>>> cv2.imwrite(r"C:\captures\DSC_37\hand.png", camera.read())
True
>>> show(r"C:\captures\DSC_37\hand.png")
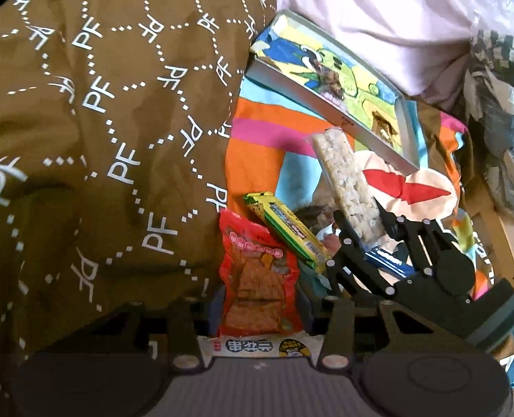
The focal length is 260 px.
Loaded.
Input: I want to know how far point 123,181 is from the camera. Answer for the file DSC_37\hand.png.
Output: Maybe 0.192 metres.
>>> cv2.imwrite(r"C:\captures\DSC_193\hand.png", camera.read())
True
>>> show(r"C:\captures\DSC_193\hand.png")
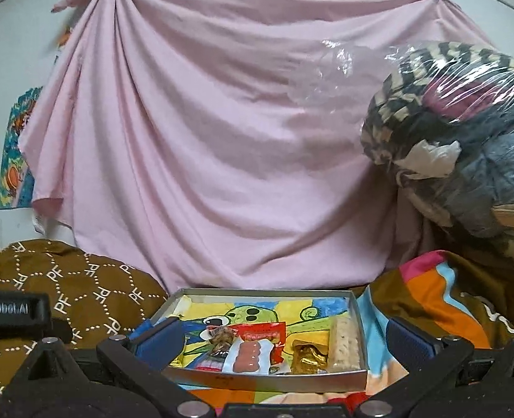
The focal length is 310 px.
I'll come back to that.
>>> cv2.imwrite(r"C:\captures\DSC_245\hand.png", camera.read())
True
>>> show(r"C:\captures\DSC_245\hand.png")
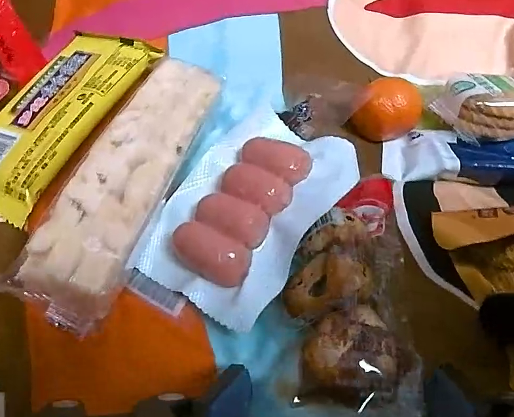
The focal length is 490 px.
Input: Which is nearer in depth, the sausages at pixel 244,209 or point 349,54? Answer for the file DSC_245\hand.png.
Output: The closer one is the sausages at pixel 244,209.
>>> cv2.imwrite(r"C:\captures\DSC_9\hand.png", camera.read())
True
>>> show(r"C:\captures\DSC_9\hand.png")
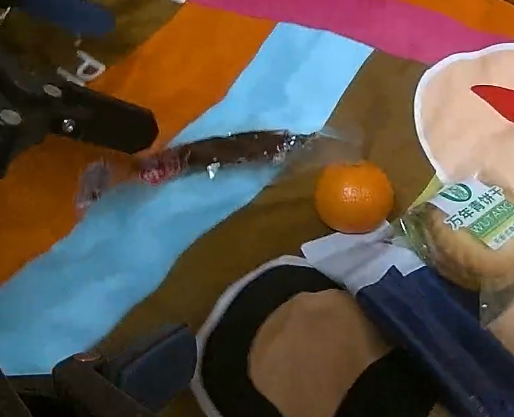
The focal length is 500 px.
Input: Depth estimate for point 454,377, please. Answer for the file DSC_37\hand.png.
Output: Maybe 0.038 metres.
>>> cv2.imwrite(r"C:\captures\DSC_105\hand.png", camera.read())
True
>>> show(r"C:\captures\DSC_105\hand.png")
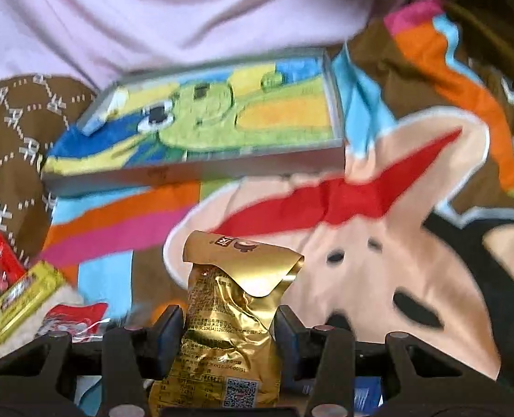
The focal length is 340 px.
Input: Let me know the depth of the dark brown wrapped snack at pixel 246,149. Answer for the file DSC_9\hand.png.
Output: Roughly 0.246 metres from the viewpoint.
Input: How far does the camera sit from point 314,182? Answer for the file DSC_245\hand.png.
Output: Roughly 0.192 metres from the viewpoint.
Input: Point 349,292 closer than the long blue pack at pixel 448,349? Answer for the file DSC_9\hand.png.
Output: no
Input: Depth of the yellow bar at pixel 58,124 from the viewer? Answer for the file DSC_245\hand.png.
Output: 0.197 metres or so.
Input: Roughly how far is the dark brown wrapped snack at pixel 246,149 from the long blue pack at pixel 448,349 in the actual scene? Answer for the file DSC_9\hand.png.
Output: The distance is about 0.133 metres.
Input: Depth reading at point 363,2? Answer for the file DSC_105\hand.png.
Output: 0.500 metres.
